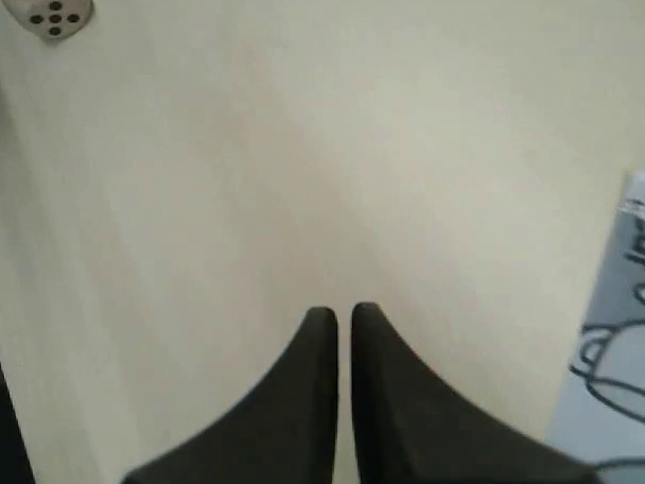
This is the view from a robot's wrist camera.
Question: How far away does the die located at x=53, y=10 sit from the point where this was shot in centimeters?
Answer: about 24.2 cm

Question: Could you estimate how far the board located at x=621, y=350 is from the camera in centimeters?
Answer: about 17.7 cm

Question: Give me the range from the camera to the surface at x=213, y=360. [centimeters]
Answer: about 21.5 cm

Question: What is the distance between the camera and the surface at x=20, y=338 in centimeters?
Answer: about 24.3 cm

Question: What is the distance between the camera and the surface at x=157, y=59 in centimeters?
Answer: about 24.3 cm

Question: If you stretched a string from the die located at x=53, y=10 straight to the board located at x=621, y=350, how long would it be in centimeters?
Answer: about 27.4 cm

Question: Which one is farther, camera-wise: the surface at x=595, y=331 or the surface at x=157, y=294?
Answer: the surface at x=157, y=294

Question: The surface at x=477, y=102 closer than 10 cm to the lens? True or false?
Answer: false

